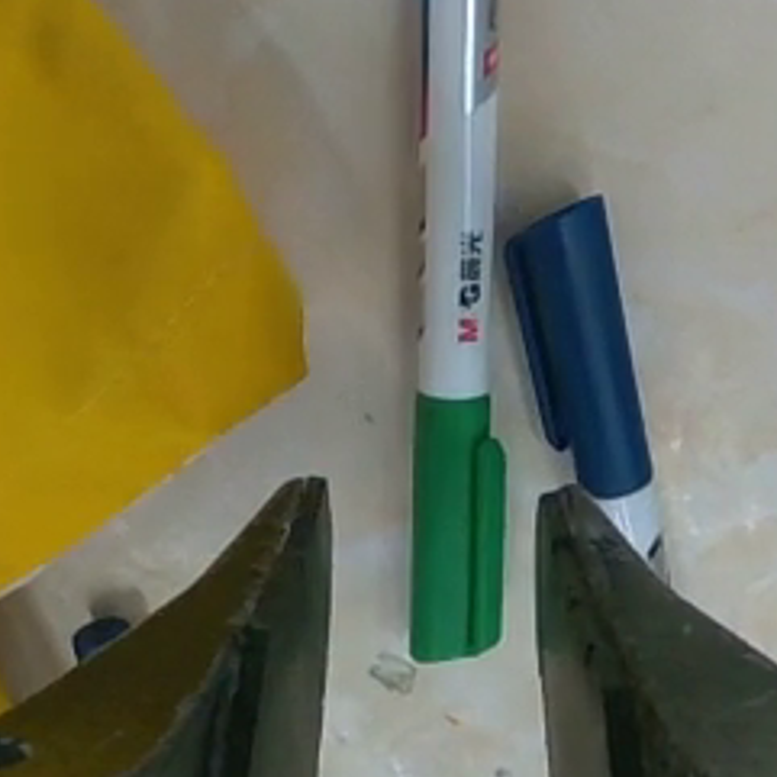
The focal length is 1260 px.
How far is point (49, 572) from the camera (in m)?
0.193
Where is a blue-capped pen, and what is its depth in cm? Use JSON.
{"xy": [575, 330], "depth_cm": 17.1}
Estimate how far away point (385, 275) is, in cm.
18.0
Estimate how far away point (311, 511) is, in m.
0.137
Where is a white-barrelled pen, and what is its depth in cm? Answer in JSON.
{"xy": [459, 69], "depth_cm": 16.6}
